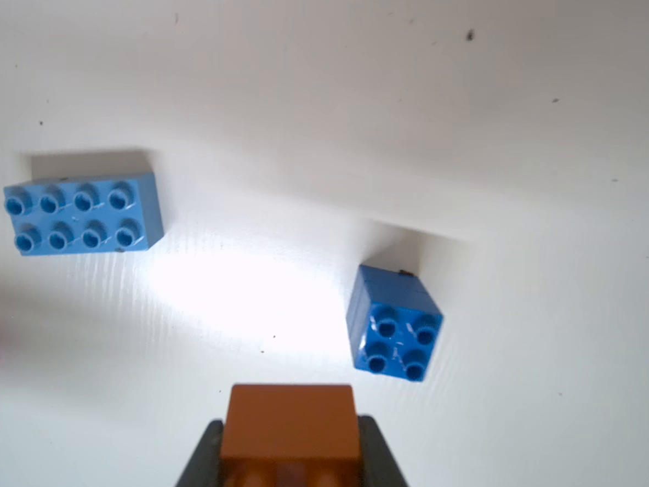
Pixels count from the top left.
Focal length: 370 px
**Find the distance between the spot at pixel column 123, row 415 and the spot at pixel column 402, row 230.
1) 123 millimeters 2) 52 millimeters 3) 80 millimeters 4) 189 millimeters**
4

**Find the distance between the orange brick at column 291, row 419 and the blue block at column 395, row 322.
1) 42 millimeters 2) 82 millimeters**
2

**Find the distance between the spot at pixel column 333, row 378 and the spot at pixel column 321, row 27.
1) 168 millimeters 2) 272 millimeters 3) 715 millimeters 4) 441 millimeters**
1

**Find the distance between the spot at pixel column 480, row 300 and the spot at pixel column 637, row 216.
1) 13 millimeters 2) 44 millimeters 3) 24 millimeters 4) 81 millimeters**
4

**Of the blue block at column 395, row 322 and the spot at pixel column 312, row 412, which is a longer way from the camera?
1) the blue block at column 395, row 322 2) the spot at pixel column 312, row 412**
1

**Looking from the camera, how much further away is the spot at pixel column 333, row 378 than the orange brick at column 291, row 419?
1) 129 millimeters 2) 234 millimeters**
1

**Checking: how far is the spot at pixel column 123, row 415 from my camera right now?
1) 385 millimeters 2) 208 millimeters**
2

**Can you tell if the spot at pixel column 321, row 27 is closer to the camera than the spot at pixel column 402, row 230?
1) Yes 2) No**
1

